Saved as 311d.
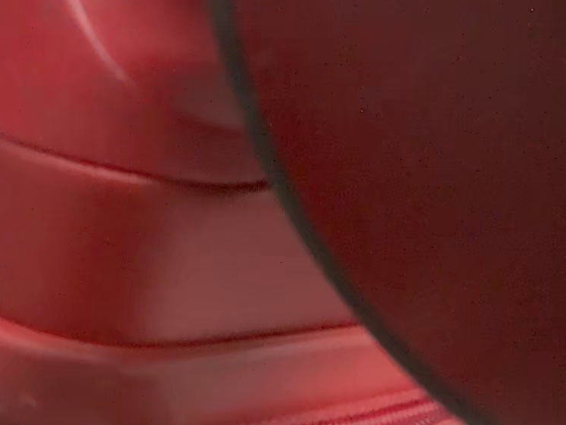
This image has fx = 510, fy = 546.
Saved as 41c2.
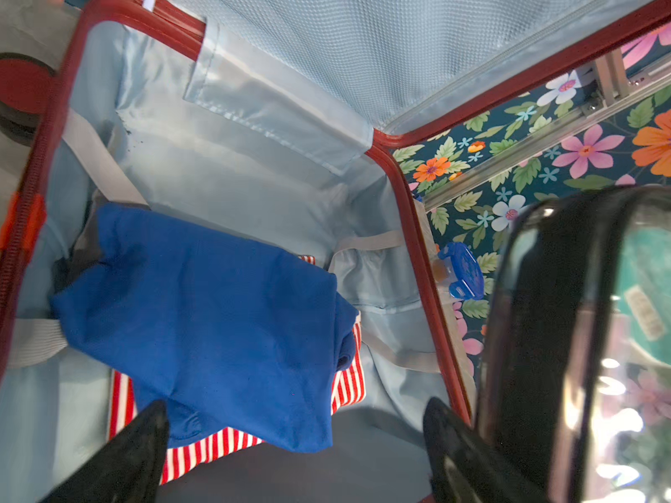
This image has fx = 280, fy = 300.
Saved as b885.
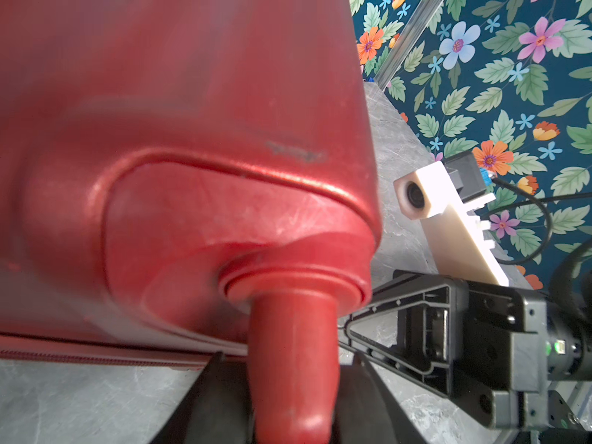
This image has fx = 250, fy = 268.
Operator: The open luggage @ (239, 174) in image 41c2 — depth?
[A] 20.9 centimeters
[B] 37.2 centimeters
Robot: [B]
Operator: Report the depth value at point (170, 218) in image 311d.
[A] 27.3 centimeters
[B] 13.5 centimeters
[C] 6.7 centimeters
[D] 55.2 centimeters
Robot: [C]
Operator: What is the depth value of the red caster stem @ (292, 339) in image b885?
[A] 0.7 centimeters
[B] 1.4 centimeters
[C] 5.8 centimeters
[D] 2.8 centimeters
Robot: [C]
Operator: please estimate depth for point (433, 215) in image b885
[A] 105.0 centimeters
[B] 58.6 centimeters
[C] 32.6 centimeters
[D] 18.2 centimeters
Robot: [D]
